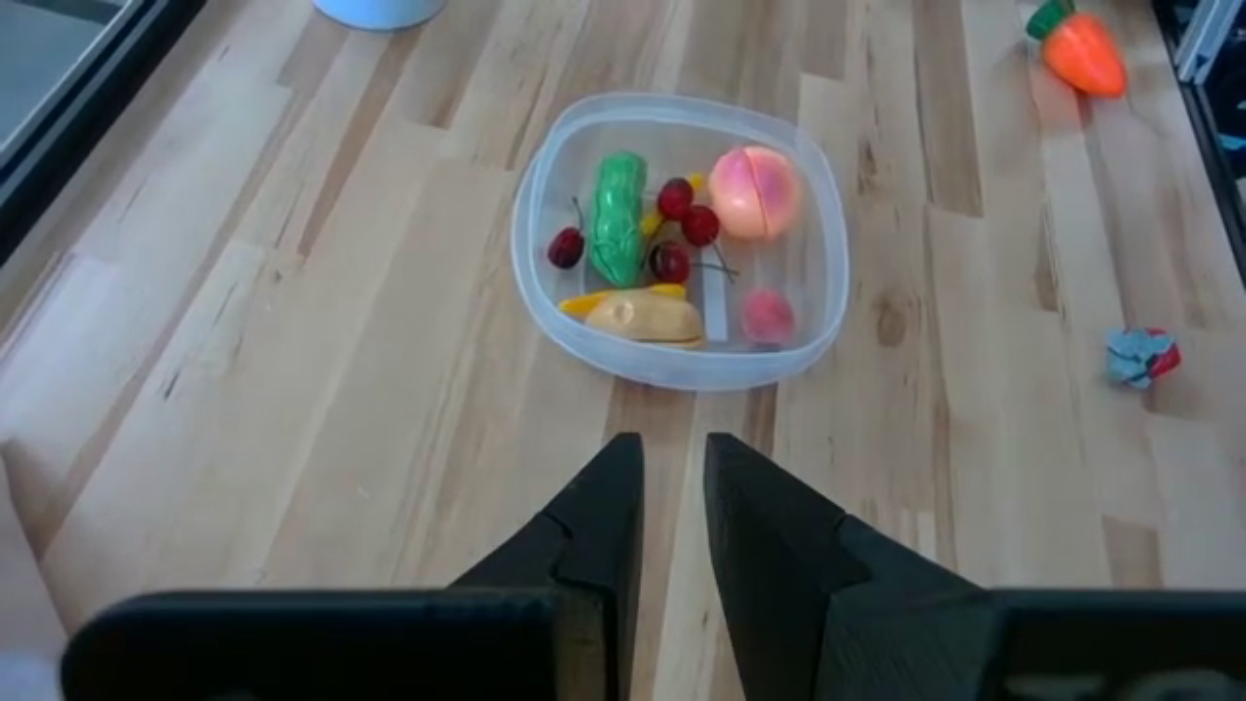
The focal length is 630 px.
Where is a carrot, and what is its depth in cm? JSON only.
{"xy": [1079, 47], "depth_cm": 47.8}
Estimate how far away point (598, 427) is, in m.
0.318
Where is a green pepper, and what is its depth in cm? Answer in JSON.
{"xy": [616, 244], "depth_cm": 33.0}
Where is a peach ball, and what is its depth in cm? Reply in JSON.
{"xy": [754, 178], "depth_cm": 34.1}
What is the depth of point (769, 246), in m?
0.371
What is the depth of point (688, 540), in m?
0.299
